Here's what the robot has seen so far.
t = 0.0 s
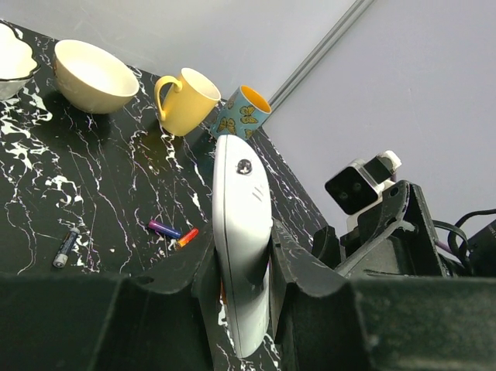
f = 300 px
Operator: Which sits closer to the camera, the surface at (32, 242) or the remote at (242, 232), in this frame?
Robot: remote at (242, 232)
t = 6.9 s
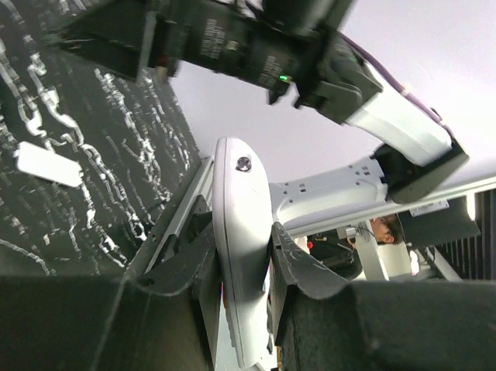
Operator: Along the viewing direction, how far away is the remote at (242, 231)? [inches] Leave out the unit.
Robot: 3.9
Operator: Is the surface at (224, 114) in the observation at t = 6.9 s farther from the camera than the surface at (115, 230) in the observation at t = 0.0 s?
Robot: Yes
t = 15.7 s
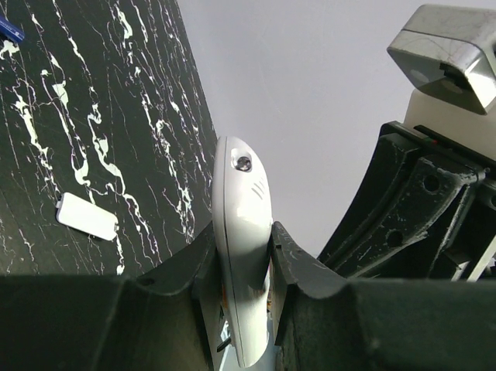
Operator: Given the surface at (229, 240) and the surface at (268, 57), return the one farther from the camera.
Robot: surface at (268, 57)
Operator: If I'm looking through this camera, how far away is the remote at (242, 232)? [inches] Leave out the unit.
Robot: 4.1
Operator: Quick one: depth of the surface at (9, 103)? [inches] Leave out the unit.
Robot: 8.7
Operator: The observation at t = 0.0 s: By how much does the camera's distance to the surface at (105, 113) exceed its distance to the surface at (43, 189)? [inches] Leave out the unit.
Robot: 4.9
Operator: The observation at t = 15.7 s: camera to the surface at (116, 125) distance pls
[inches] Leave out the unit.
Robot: 13.4
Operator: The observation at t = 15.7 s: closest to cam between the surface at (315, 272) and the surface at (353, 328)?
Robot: surface at (353, 328)
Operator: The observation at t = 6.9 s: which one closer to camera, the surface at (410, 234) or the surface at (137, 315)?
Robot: surface at (137, 315)
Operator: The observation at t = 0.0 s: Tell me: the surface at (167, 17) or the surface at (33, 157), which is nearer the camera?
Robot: surface at (33, 157)
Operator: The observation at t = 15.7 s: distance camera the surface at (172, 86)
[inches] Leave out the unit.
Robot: 20.2
